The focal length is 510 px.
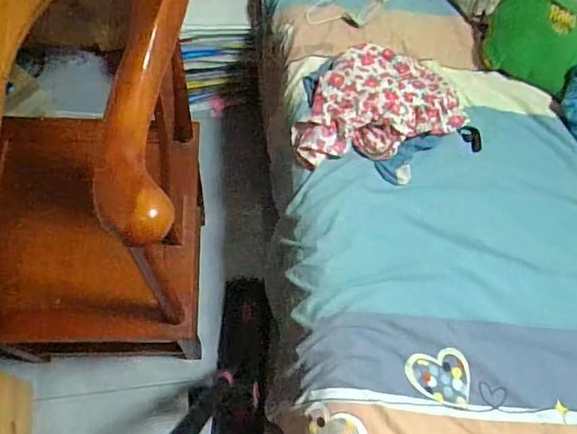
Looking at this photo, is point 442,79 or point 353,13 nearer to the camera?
point 442,79

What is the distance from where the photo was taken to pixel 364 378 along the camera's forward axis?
2.969 feet

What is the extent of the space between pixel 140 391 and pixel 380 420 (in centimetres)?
74.5

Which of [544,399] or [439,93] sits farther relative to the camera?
[439,93]

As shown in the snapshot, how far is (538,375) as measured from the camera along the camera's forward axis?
914mm

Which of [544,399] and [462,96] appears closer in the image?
[544,399]

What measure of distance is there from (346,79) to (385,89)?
0.083 meters

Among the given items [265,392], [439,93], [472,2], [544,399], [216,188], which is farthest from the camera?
[216,188]

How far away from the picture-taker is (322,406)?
890 millimetres

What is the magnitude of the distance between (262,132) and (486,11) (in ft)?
2.035

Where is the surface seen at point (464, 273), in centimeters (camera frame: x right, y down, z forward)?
(34.7, 11.1, 100.9)

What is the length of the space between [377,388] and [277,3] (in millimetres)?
861

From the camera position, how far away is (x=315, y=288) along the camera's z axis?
37.88 inches

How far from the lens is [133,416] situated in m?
1.347

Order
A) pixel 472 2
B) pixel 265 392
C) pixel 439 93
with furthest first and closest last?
pixel 265 392 → pixel 472 2 → pixel 439 93

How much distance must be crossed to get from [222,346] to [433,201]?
728 millimetres

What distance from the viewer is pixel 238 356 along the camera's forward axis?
1384 mm

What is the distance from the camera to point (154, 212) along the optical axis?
14.03 inches

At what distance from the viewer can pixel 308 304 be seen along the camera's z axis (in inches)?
37.82

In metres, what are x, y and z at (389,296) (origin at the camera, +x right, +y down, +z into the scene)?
(0.189, 0.148, 0.962)

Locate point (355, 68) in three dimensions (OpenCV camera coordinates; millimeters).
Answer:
(139, -309, 1073)

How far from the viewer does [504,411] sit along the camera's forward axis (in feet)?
2.944

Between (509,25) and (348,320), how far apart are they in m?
0.707
